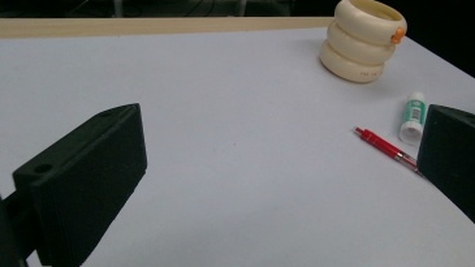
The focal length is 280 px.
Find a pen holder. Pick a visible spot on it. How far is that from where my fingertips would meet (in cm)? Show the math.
Where the fingertips would meet: at (287, 129), depth ≈ 11.4 cm
Pen holder: at (367, 28), depth ≈ 37.1 cm
Forward = object depth − fingertip depth = 37.1 − 11.4 = 25.7 cm
Right of the fingertips ≈ 12.8 cm
Down from the fingertips ≈ -11.7 cm
Total distance = √(forward² + right² + down²) = √(25.7² + 12.8² + (-11.7)²) = 31.0 cm
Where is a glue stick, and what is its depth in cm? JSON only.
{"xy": [411, 132], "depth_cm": 33.1}
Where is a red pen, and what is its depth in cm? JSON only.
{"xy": [365, 133], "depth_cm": 32.6}
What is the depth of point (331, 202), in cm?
25.0
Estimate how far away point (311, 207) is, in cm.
24.2
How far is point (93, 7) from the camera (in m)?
1.674
